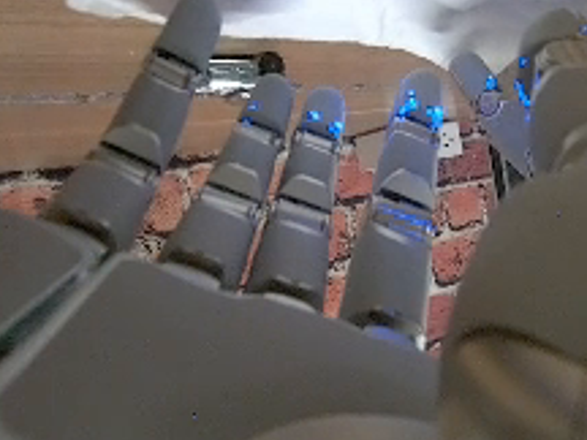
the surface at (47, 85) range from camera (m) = 0.293
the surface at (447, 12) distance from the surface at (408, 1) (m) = 0.017
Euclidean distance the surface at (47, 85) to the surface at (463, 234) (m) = 0.763
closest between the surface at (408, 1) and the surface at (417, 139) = surface at (417, 139)
